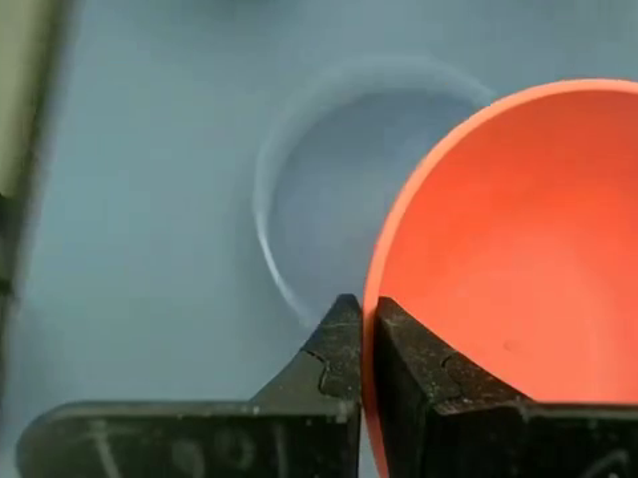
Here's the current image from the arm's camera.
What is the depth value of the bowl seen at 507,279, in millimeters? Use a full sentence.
In camera coordinates, the bowl seen at 507,279 has a depth of 139 mm.

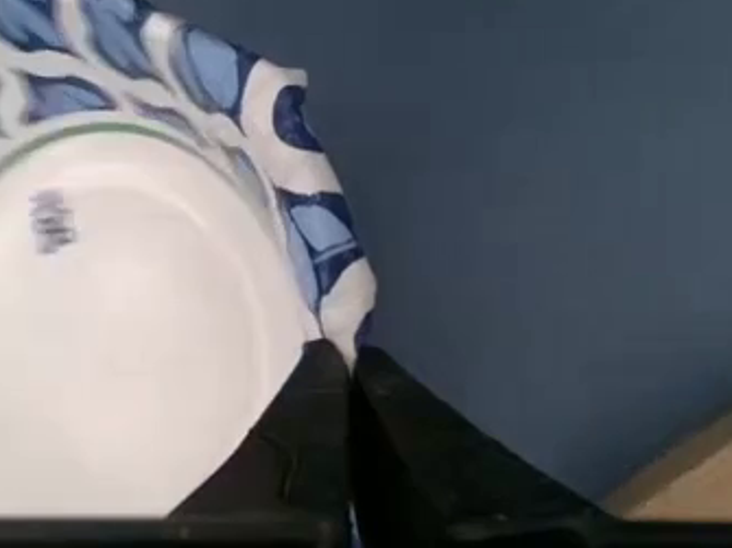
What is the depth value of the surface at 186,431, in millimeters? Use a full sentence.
In camera coordinates, the surface at 186,431 has a depth of 150 mm.

